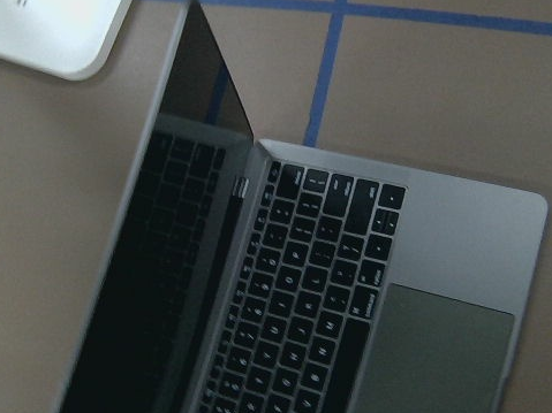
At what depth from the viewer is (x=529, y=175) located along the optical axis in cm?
37.9

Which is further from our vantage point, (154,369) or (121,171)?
(121,171)

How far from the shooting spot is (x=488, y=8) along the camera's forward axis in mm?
407

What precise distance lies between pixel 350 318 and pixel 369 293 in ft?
0.070

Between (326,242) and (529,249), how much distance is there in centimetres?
13.6

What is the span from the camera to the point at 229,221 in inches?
14.84

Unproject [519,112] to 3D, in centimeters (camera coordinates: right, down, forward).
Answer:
(17.3, -6.7, 38.8)

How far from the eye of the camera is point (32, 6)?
1.536 ft

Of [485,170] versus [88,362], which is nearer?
[88,362]

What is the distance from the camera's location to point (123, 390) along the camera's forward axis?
25.9 cm

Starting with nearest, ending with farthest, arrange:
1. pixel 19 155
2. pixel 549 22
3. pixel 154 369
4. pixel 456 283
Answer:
pixel 154 369, pixel 456 283, pixel 549 22, pixel 19 155

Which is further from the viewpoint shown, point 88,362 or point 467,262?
point 467,262

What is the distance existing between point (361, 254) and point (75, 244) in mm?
230

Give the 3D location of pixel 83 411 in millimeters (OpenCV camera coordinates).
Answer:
(-84, 90, 228)

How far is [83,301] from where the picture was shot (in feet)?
1.379

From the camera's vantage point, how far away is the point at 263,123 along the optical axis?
42.3 centimetres

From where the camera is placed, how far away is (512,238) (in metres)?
0.366

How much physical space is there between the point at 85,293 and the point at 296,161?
0.198m

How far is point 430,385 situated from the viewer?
358 mm

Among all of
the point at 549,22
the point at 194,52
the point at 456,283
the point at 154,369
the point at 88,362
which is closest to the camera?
the point at 88,362

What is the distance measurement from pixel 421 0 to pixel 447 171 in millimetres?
135

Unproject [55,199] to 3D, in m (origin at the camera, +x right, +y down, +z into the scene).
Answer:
(-0.183, -0.006, 0.442)

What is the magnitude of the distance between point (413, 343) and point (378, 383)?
3.7 cm
